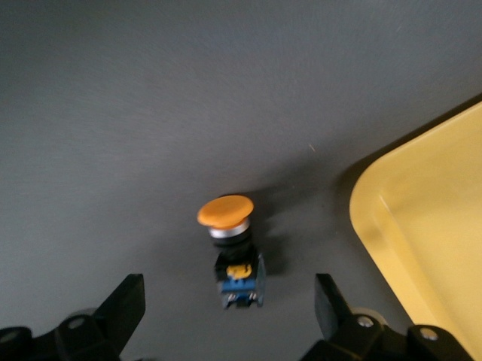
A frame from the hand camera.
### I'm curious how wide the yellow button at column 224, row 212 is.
3.6 cm.

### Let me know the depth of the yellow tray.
19.7 cm.

